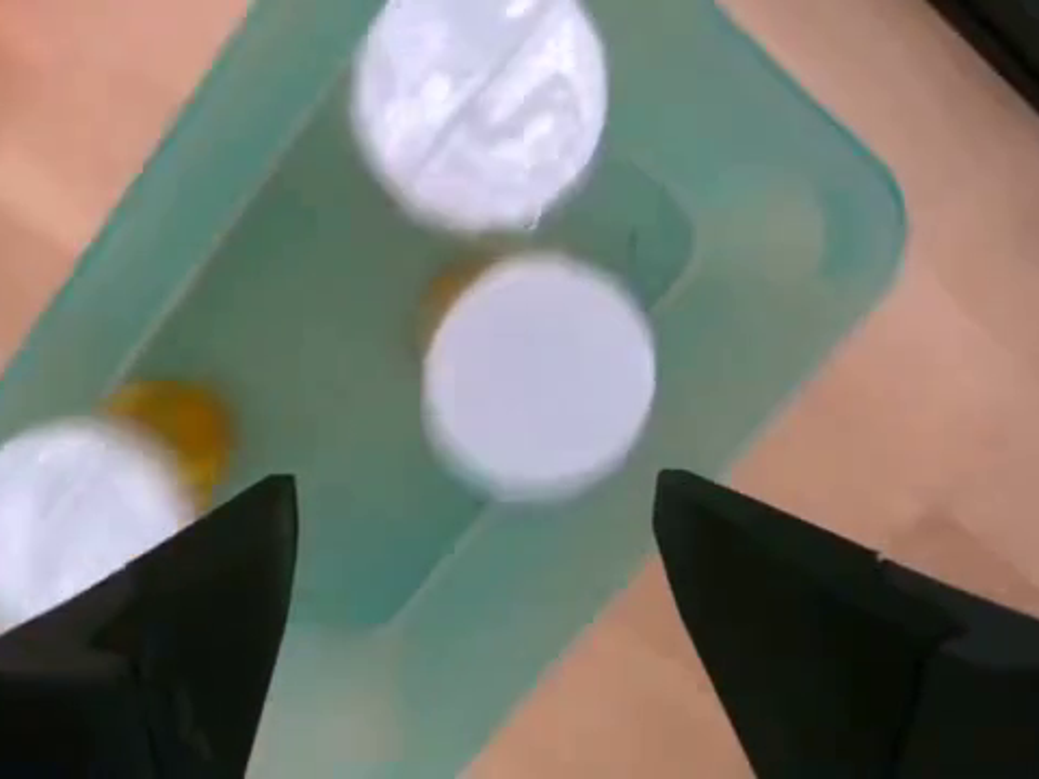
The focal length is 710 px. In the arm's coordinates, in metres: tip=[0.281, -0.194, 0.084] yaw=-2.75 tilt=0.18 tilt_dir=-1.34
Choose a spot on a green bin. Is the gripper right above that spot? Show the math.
Green bin: pixel (375, 390)
Going straight down, the gripper lands at: (467, 453)
Error right in the image ≈ -0.020 m
Error up in the image ≈ 0.001 m
Image right, in the arm's axes = (cos(yaw), sin(yaw)) = (cos(-2.75), sin(-2.75)) = (-0.924, -0.382)
Image up, in the arm's axes = (-sin(yaw), cos(yaw)) = (0.382, -0.924)
Move = error right * image right + error up * image up = -0.020 * (-0.924, -0.382) + 0.001 * (0.382, -0.924) = (0.019, 0.007) m
New position = tip + move = (0.281, -0.194) + (0.019, 0.007) = (0.300, -0.187) m
Length of the move = sqrt(0.019^2 + 0.007^2) = 0.02025 m
Lined up (within 0.02 m)? 0.02025 >= 0.02, so no
